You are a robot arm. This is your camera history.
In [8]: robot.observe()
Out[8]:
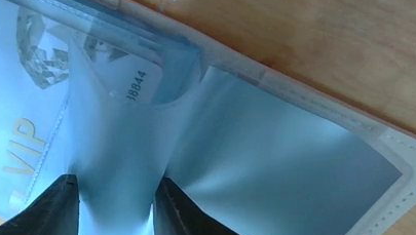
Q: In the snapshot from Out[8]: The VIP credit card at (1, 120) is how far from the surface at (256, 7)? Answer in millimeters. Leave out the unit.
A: 84
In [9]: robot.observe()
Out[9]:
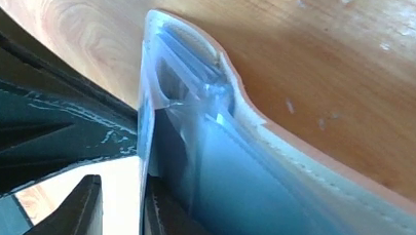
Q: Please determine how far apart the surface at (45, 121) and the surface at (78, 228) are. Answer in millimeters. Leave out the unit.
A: 66
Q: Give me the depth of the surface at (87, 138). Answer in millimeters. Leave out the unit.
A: 159
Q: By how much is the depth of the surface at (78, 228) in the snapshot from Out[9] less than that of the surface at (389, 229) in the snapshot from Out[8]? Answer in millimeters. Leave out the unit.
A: 60
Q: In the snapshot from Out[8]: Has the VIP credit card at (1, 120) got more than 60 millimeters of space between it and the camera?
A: yes
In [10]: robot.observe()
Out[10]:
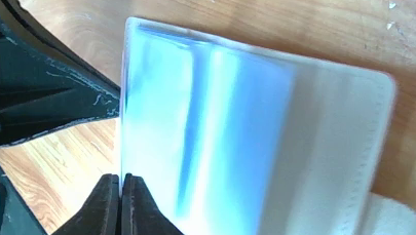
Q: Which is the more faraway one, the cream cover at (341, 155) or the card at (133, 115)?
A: card
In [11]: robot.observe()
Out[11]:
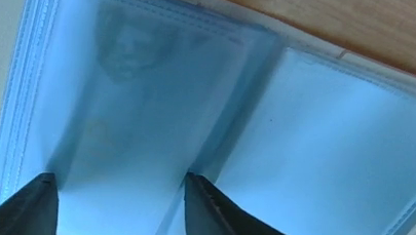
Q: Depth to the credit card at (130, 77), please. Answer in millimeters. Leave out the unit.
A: 129
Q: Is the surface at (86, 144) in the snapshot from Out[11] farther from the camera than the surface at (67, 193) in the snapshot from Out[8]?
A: yes
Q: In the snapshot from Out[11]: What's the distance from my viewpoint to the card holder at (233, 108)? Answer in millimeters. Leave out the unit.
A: 139
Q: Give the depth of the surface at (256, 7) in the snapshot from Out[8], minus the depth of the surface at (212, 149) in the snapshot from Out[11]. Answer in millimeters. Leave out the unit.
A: -25
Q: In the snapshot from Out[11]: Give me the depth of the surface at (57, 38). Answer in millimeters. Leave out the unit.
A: 122
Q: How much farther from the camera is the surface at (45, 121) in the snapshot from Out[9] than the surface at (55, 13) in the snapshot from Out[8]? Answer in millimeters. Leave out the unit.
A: 33
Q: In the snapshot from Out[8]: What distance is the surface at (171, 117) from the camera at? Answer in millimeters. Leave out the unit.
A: 128
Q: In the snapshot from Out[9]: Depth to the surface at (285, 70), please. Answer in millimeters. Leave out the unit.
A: 136
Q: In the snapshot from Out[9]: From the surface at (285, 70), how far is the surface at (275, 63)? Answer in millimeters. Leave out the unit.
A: 4
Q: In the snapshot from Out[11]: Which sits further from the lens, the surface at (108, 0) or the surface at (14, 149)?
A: surface at (14, 149)
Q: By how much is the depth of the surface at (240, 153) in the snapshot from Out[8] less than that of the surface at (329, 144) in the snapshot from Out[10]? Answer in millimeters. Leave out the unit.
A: 41
